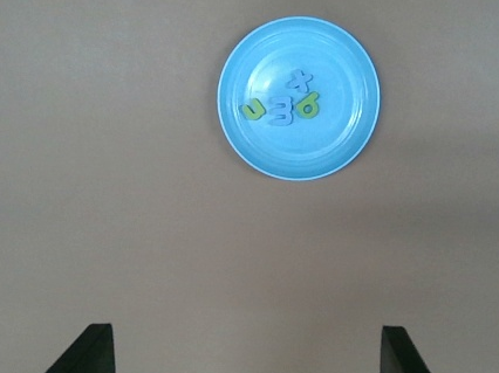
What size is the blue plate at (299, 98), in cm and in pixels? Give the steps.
Physical size ≈ 19.7 cm
Edges: (298, 18), (298, 179)
Apparent size = 179 − 18 = 161 px
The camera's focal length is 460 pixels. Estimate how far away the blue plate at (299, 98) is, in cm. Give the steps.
Depth = focal length × physical size ÷ apparent size = 460 × 19.7 ÷ 161 = 56.3 cm
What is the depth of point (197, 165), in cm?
60.2
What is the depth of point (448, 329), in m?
0.643
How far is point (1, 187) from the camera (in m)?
0.612
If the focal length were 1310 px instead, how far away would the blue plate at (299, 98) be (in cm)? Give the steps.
Depth = focal length × physical size ÷ apparent size = 1310 × 19.7 ÷ 161 = 160.3 cm
